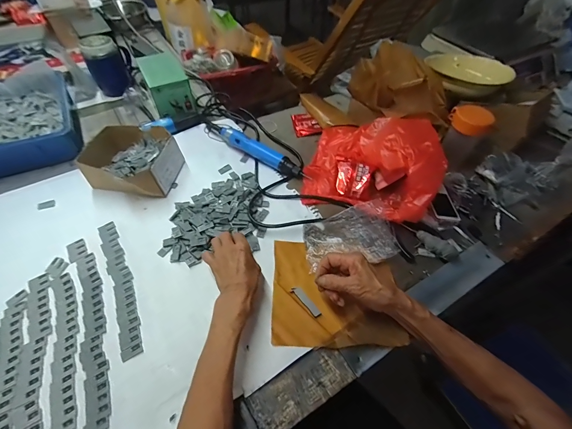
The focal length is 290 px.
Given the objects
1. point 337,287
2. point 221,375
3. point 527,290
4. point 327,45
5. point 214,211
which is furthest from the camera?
point 327,45

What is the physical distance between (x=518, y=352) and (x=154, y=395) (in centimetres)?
132.0

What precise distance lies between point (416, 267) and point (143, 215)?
1.682 ft

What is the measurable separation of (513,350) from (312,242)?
1117 mm

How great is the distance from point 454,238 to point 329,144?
0.324 metres

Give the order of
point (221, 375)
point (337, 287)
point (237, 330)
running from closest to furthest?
point (221, 375), point (237, 330), point (337, 287)

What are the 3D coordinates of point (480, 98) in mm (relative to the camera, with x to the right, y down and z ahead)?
(447, -266, 669)

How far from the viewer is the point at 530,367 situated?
108.9 cm

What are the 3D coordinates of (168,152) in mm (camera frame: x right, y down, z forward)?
(-237, -125, 587)

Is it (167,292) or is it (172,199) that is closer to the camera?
(167,292)

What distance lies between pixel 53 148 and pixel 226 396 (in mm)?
632

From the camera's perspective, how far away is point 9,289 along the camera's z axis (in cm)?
46.4

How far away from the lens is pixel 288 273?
19.17 inches

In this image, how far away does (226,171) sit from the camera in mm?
647

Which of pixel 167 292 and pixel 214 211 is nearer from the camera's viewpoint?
pixel 167 292

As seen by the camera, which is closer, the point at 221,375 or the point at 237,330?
the point at 221,375

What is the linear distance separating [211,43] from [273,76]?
26.3 centimetres

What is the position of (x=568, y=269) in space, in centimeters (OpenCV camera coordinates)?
(99.7, 19.6, 102.7)

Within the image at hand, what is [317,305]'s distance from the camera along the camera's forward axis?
45.5cm

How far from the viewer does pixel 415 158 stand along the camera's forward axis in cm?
50.2

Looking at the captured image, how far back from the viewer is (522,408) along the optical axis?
0.331m

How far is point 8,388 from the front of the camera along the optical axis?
37.4cm

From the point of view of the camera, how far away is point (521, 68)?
1.136m
